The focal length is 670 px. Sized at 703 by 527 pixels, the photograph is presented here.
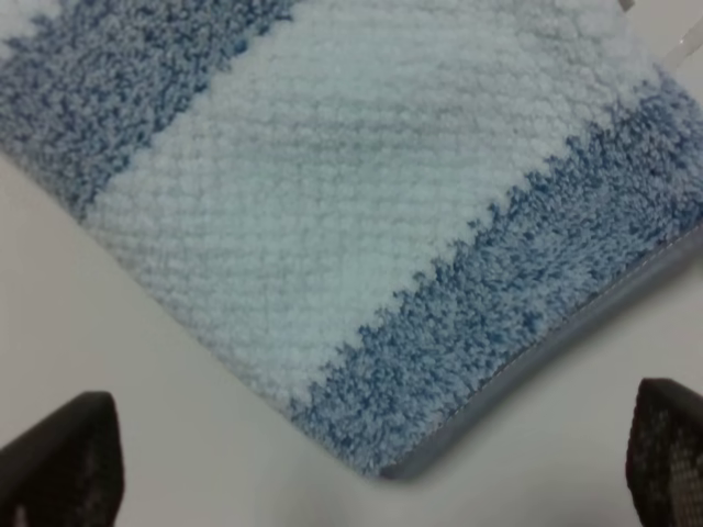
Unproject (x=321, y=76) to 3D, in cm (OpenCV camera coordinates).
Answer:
(-1.0, -5.7, 20.3)

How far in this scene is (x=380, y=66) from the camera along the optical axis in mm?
203

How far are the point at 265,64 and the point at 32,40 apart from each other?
6.9 cm

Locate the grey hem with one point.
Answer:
(548,351)

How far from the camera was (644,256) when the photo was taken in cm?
21.3

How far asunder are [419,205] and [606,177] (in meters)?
0.059

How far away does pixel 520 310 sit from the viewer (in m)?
0.211

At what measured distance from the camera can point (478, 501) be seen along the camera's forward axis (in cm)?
25.3

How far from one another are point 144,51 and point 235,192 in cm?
4.9

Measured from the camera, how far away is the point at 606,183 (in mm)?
212

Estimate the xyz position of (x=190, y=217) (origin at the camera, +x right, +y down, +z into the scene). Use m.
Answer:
(-0.050, -0.014, 0.207)

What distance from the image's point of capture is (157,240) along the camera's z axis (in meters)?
0.208

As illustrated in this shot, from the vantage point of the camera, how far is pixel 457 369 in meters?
0.210

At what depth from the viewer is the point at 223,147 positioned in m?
0.206

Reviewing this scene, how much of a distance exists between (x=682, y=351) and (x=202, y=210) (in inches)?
7.12
